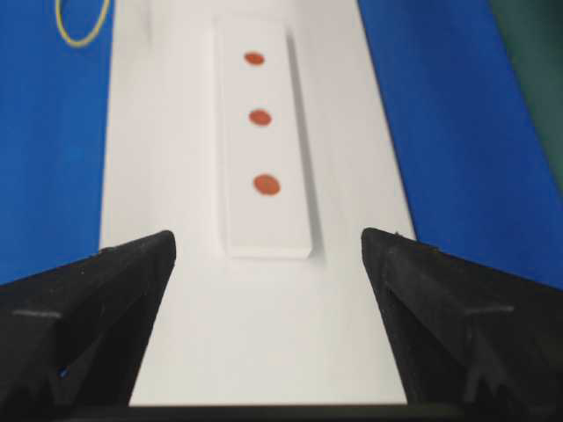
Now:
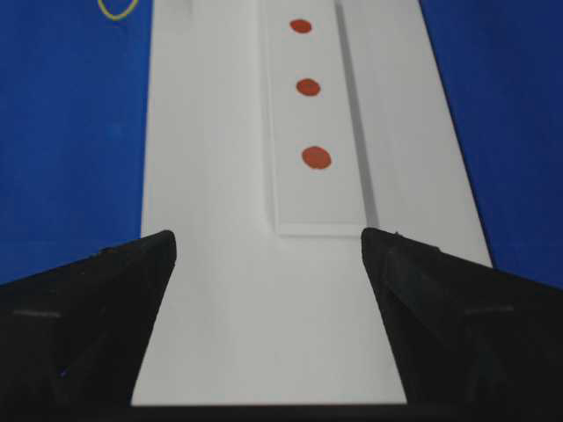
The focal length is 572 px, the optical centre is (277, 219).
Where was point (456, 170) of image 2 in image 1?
[396, 197]
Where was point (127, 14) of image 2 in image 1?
[89, 41]
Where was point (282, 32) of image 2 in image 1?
[237, 64]
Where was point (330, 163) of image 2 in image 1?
[279, 189]
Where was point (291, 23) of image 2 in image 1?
[245, 56]
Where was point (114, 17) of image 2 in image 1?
[75, 42]
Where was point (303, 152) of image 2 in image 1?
[254, 179]
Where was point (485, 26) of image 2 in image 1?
[425, 62]
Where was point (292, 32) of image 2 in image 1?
[246, 64]
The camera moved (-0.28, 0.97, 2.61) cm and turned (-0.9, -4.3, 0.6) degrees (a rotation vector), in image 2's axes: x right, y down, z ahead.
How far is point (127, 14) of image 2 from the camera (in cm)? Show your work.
Same point in image 1: (89, 41)
Lens distortion: small
With the camera's turn undone = (89, 41) rotated by (0.9, 4.3, -0.6) degrees = (133, 37)
Disparity in y = 37 − 14 = 23 px
Pixels from centre = 37 − 219 = -182 px
Depth = (focal length × move down − pixels from centre × move ahead) ÷ disparity = (572 × 0.97 − (-182) × 2.61) ÷ 23 = (554.84 − (-475.02)) ÷ 23 = 1029.86 ÷ 23 = 44.8 cm
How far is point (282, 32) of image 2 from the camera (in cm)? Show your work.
Same point in image 1: (237, 64)
Lens distortion: small
With the camera's turn undone = (237, 64) rotated by (0.9, 4.3, -0.6) degrees = (278, 55)
Disparity in y = 55 − 32 = 23 px
Pixels from centre = 55 − 219 = -164 px
Depth = (focal length × move down − pixels from centre × move ahead) ÷ disparity = (572 × 0.97 − (-164) × 2.61) ÷ 23 = (554.84 − (-428.04)) ÷ 23 = 982.88 ÷ 23 = 42.7 cm
